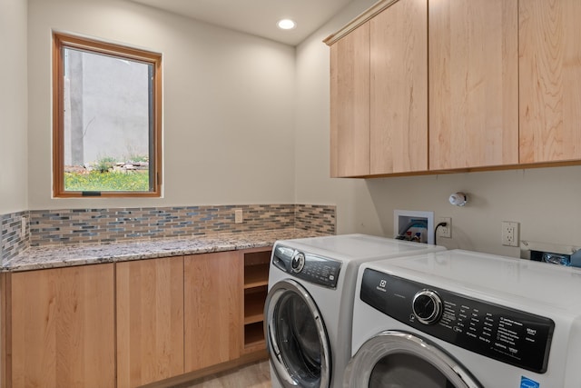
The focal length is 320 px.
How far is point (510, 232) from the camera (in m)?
1.52
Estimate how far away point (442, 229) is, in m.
1.81
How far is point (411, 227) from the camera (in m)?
2.01
